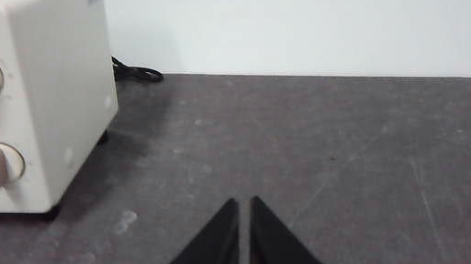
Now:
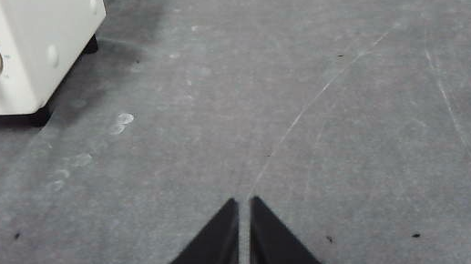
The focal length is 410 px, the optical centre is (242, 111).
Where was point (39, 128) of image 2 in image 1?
[48, 224]
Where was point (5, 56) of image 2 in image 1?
[28, 163]
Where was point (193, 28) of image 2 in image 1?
[197, 122]
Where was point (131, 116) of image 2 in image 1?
[135, 215]
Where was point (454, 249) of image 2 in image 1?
out of view
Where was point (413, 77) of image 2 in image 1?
[398, 186]
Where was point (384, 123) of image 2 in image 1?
[371, 234]
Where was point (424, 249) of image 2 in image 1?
out of view
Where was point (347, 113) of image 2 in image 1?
[337, 221]
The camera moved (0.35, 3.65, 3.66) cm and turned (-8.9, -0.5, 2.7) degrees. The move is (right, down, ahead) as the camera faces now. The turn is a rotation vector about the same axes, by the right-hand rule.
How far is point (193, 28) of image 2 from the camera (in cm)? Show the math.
In image 1: (197, 122)
Lens distortion: small
With the camera's turn undone = (197, 122) rotated by (8.9, 0.5, -2.7) degrees = (199, 60)
Parallax in y = 60 - 28 = 32 px
Pixels from centre = 60 - 111 = -51 px
Depth = (focal length * move down - pixels from centre * move ahead) / parallax = (410 * 3.65 - (-51) * 3.66) / 32 = (1496.5 - (-186.66)) / 32 = 1683.16 / 32 = 52.6 cm
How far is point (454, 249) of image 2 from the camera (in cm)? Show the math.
In image 1: out of view, so can't triangulate
Estimated depth ~ 24.2 cm
